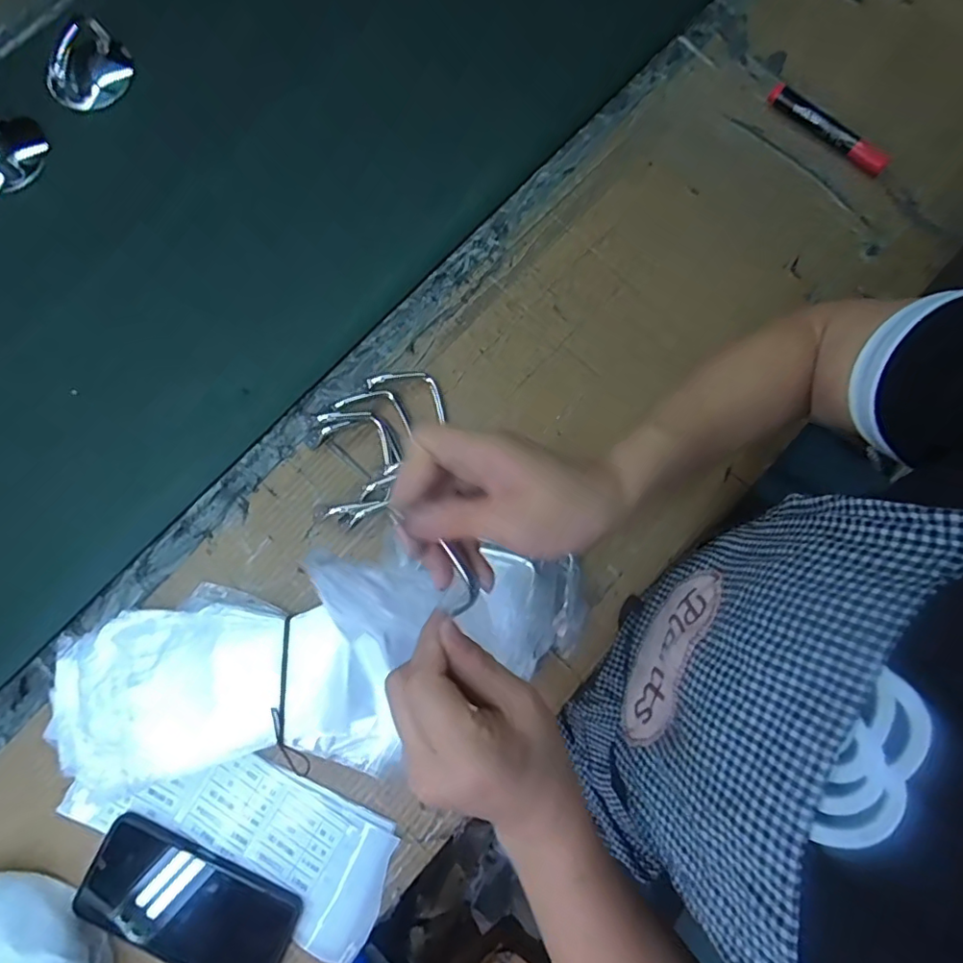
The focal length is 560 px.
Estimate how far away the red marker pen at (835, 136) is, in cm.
52.4
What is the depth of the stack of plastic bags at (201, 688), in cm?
45.4
